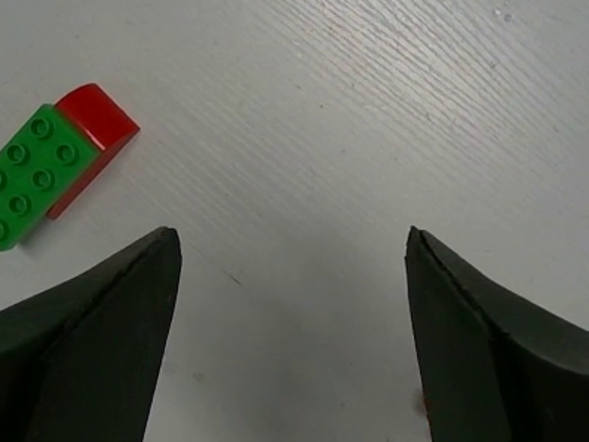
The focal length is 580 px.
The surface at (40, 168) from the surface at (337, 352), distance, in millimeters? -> 160 mm.
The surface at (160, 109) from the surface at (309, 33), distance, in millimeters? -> 80 mm.
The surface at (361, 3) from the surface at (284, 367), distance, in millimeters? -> 178 mm.
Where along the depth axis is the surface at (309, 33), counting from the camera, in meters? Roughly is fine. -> 0.27 m.
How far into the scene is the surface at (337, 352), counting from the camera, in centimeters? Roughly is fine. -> 29 cm.
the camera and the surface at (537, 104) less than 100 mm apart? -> No.
